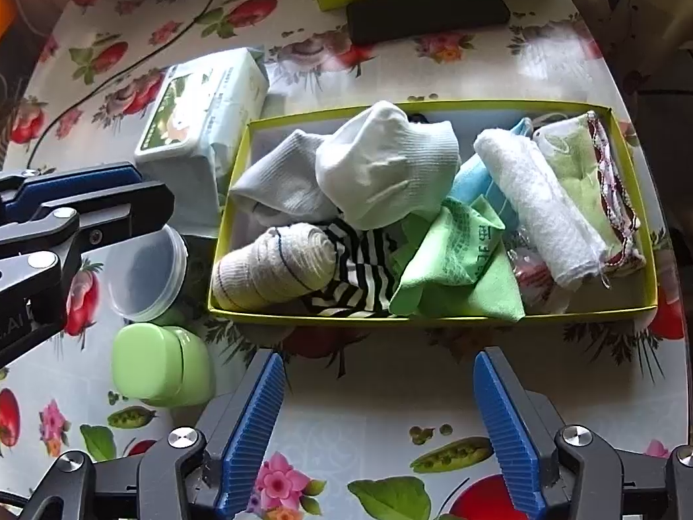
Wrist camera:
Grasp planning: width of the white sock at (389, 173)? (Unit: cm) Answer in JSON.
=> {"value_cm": 8.4}
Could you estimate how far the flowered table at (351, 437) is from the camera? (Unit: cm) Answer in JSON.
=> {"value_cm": 23.5}
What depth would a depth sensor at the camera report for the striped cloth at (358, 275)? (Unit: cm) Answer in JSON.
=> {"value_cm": 24.2}
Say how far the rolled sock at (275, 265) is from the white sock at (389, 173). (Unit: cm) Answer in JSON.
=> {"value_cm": 8.4}
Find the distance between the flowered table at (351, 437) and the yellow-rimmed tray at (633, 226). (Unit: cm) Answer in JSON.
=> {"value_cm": 21.6}
